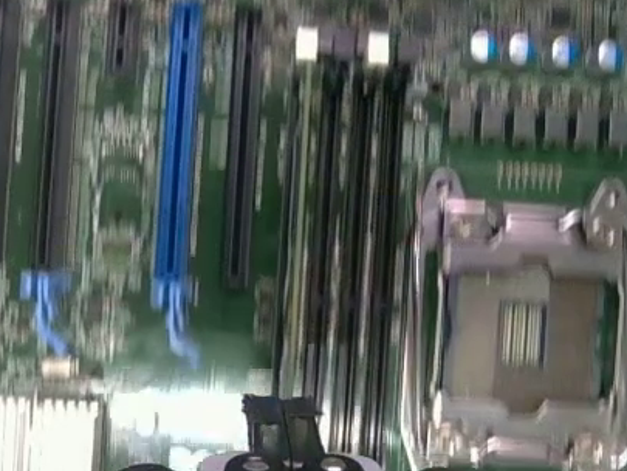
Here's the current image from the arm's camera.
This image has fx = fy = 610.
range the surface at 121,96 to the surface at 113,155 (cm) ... 2.0
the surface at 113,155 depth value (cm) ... 19.5
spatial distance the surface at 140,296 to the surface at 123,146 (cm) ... 5.0
